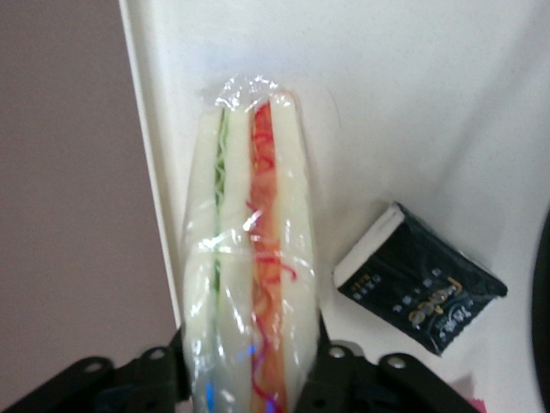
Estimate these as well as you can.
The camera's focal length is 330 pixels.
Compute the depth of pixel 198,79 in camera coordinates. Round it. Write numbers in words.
sixteen centimetres

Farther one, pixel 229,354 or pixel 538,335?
pixel 538,335

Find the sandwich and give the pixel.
249,258

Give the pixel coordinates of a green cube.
can't see any green cube

